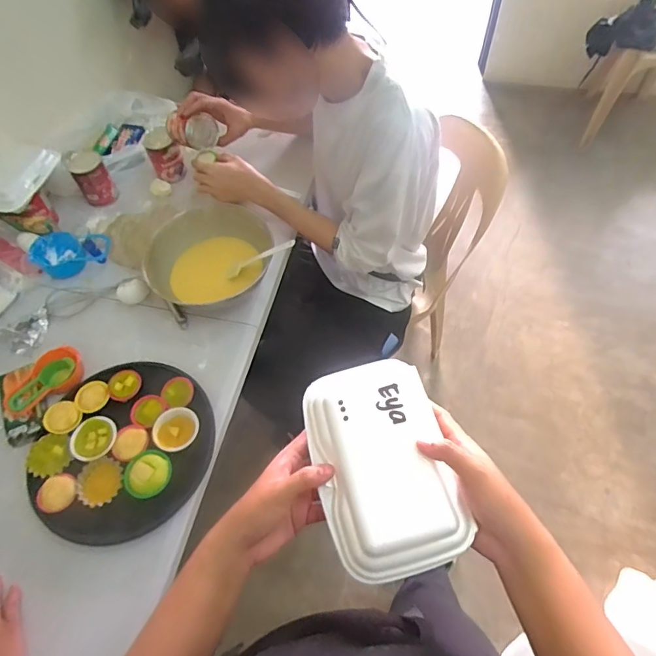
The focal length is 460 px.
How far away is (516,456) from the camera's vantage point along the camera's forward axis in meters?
1.34

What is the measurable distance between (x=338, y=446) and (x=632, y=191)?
1781 millimetres

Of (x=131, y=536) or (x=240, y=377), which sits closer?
(x=131, y=536)

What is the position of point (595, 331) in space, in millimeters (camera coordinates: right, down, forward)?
(839, 11, 1457)

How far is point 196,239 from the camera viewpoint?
2.795 ft

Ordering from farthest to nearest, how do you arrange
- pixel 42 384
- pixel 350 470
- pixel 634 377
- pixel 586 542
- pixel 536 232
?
pixel 536 232 > pixel 634 377 > pixel 586 542 > pixel 42 384 > pixel 350 470

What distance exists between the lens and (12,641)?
0.59 meters

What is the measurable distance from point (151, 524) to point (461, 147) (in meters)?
0.98

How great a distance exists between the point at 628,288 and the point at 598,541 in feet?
2.73

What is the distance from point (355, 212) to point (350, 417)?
52.2cm

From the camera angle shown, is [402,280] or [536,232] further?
[536,232]

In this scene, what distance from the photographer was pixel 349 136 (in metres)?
0.78

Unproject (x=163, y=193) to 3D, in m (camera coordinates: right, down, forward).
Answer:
(-0.344, -0.281, 0.973)

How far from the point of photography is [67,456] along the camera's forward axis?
0.72 metres

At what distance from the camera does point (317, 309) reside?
113.1 cm

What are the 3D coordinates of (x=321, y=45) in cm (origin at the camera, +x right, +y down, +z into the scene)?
(-1.0, -42.1, 69.3)

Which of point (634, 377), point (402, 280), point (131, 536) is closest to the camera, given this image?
point (131, 536)

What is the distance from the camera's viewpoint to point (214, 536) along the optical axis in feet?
1.31

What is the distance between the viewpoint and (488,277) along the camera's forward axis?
1584 mm

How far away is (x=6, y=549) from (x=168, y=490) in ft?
0.78

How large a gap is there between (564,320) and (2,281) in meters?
1.50

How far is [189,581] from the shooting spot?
15.20 inches

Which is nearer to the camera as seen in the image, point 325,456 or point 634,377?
point 325,456
